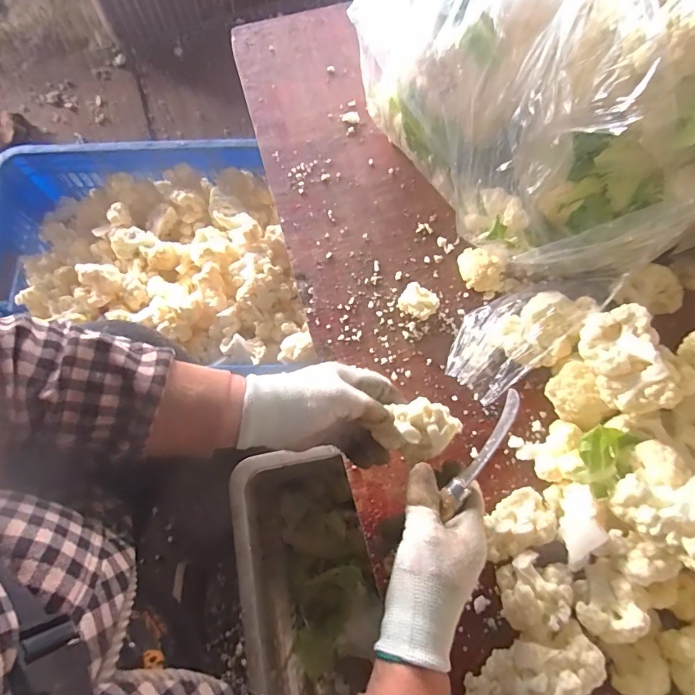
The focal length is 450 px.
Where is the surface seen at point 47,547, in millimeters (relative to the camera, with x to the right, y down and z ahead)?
(-169, 112, 254)

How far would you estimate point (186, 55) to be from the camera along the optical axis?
1173 mm

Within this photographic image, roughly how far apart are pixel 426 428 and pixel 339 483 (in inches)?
16.41

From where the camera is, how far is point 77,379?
0.310 metres

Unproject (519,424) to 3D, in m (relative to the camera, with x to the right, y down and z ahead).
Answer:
(0.174, 0.078, 0.457)

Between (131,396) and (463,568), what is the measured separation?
0.266m

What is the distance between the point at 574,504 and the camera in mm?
403

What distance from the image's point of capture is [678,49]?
307 mm

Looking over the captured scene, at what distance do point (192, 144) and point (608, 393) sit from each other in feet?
2.043

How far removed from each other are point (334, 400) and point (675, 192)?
332mm

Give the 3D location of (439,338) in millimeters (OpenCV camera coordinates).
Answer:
(100, -9, 487)

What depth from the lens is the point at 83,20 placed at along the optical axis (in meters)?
1.136

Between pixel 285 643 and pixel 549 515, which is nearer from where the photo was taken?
pixel 549 515

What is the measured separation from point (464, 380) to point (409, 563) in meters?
0.207

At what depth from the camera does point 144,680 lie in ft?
0.825

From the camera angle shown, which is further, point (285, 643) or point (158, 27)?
point (158, 27)

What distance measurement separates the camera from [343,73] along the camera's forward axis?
1.998ft

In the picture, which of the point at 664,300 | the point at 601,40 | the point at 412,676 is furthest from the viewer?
the point at 664,300

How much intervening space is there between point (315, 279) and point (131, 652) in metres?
0.368

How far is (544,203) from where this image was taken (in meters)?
0.438

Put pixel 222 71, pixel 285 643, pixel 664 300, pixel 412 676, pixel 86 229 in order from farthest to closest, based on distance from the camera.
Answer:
pixel 222 71
pixel 86 229
pixel 285 643
pixel 664 300
pixel 412 676

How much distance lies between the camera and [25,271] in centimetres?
68.1

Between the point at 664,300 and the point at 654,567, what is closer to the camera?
the point at 654,567
